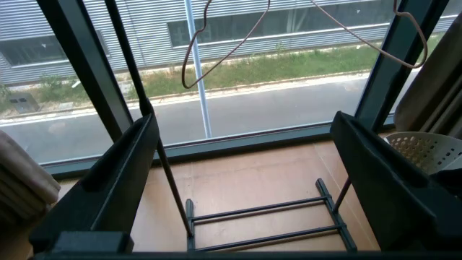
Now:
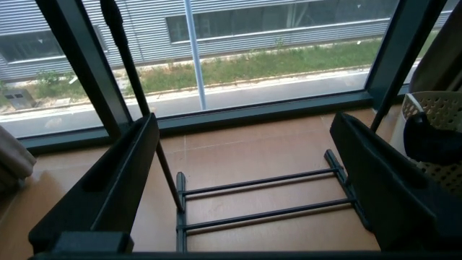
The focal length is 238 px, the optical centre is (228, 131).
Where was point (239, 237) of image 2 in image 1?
out of view
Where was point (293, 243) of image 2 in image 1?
out of view
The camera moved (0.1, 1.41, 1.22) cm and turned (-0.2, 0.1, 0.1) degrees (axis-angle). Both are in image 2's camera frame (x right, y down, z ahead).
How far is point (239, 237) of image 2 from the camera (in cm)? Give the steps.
Match in image 1: out of view, so can't triangulate
Depth by eye ≈ 88.4 cm
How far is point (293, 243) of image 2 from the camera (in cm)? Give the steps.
Match in image 1: out of view, so can't triangulate
Depth by eye ≈ 87.5 cm
